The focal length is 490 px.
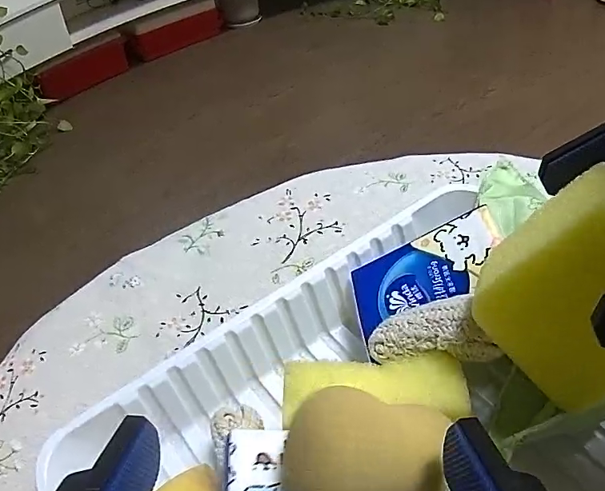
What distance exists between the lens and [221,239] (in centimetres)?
30.0

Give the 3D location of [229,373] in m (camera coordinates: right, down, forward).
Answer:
(-0.034, 0.058, 0.218)

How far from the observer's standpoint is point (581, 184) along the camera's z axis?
0.133 meters

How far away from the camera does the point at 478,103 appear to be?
4.349 ft

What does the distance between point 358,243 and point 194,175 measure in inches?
38.36

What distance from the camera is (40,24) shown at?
1240 mm

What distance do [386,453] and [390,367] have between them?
0.166 feet

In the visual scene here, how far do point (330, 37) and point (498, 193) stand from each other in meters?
1.631

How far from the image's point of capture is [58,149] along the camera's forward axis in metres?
1.328

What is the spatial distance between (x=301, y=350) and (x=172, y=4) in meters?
1.674

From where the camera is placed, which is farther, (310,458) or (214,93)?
(214,93)

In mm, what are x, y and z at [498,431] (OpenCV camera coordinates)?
(73, 68, 164)

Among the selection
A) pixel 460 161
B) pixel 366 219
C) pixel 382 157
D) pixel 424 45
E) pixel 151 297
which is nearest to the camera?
pixel 151 297

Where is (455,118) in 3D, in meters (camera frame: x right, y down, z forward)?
(0.413, -0.351, 1.269)

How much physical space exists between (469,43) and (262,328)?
1742 millimetres

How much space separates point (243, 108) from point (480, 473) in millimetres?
1369

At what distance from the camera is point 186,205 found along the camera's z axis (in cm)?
108.9

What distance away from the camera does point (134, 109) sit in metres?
1.439

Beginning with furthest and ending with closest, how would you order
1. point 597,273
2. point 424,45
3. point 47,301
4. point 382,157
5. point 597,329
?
point 424,45, point 382,157, point 47,301, point 597,273, point 597,329

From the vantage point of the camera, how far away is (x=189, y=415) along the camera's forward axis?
212mm

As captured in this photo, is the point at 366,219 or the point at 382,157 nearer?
the point at 366,219

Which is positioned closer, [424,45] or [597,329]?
[597,329]

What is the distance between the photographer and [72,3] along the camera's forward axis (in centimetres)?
147.4
